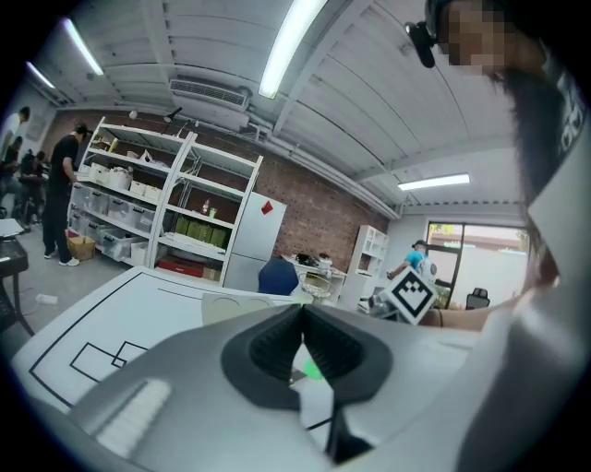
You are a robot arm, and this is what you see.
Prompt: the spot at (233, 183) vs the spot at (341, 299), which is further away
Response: The spot at (341, 299).

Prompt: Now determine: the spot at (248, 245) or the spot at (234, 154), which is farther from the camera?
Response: The spot at (234, 154).

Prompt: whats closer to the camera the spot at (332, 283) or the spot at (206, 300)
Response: The spot at (206, 300).

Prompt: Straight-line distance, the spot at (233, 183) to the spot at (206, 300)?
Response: 225 cm.

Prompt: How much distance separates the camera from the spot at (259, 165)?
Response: 168 cm.

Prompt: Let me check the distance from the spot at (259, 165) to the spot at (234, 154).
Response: 88 cm.

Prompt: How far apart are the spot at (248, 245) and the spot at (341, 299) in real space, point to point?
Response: 251 cm.

